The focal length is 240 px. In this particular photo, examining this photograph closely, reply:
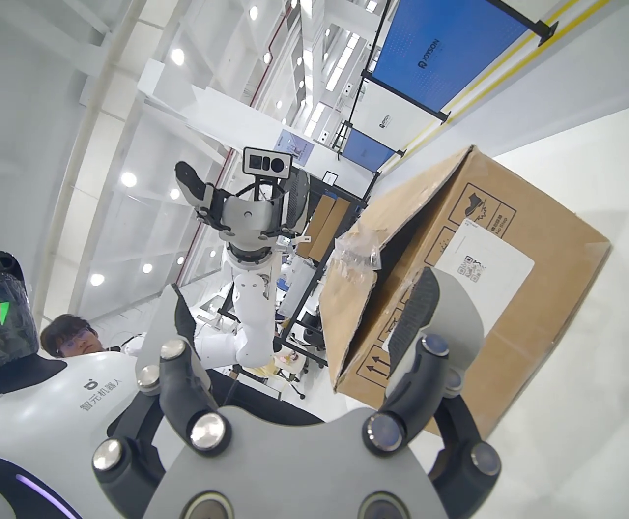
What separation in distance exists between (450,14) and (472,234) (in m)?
2.621

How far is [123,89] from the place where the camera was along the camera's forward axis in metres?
2.867

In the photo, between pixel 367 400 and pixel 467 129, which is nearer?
pixel 367 400

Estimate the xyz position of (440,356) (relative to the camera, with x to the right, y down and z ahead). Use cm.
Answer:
(3.9, 2.9, 7.0)

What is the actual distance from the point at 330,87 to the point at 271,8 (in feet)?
6.089

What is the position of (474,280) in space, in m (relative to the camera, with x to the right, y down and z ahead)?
(0.142, 0.018, 0.201)

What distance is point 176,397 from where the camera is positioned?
0.062 m

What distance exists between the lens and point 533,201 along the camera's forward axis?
190 mm

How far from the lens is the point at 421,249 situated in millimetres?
200

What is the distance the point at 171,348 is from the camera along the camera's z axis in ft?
0.250

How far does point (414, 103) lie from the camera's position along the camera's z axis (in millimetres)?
2761

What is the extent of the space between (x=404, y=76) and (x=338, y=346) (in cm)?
321.5

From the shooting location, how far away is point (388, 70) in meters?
2.485

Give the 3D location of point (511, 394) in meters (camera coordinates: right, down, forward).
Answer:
(0.190, 0.126, 0.213)

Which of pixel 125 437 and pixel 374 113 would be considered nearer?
pixel 125 437

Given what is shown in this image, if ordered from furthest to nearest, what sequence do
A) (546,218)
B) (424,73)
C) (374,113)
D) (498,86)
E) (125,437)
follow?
(374,113), (424,73), (498,86), (546,218), (125,437)

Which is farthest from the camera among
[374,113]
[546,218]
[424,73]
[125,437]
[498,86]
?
[374,113]

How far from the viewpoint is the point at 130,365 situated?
438 mm

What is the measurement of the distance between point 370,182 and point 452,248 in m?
4.580

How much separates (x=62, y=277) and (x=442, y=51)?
5.283 meters

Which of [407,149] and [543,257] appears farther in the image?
[407,149]

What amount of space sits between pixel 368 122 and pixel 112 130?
356.3 cm

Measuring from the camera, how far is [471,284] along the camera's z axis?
20.1cm
